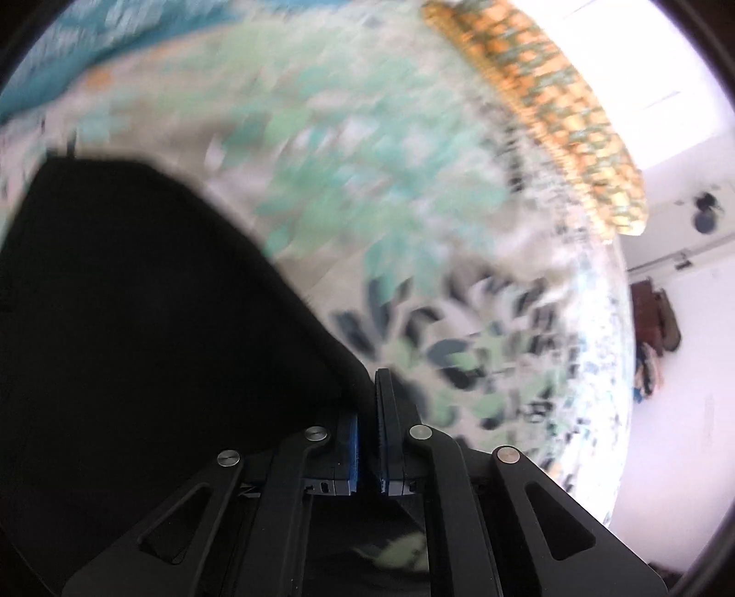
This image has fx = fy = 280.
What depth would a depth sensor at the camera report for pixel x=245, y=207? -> About 0.173m
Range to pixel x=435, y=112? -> About 0.327m
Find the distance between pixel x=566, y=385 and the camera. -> About 0.333m
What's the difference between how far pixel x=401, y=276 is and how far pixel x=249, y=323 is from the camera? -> About 0.084m
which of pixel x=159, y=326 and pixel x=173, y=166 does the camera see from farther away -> Pixel x=173, y=166
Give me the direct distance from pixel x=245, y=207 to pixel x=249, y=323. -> About 0.085m
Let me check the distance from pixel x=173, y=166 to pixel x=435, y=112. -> About 0.347m
